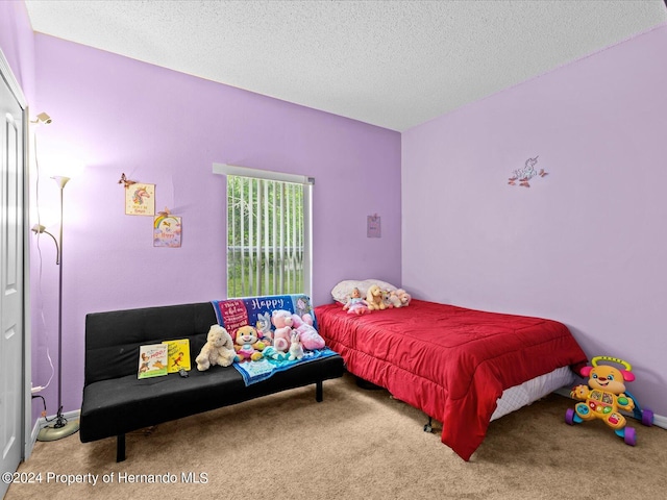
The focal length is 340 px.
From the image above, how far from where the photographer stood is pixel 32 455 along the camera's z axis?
2.05 meters

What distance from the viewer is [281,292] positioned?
3.52m

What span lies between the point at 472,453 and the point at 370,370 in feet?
3.04

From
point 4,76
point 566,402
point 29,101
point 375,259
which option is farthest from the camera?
point 375,259

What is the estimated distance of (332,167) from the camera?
153 inches

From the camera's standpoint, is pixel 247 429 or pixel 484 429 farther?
pixel 247 429

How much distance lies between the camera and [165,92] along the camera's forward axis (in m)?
2.89

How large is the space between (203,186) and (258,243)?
2.38 ft

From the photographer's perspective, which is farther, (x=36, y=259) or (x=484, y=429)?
(x=36, y=259)

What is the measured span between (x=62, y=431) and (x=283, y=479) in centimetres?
161

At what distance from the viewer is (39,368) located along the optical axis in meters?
2.42

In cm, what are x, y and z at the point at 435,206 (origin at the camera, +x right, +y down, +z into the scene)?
(121, -52, 405)

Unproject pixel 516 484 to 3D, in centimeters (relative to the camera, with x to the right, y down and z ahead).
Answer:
(96, 123, 178)

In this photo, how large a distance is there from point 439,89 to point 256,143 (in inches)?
73.3

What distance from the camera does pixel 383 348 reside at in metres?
2.67

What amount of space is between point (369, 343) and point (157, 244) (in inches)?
77.0

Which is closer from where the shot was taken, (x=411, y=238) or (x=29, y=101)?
(x=29, y=101)

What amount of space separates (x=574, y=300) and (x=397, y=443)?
1.93 meters

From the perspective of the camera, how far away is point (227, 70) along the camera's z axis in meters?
2.93

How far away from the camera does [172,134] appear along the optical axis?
115 inches

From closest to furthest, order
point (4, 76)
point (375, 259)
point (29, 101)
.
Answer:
point (4, 76)
point (29, 101)
point (375, 259)

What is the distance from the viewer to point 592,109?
2.75m

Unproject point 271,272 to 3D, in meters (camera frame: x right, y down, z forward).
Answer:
(-0.63, 0.23, 3.44)
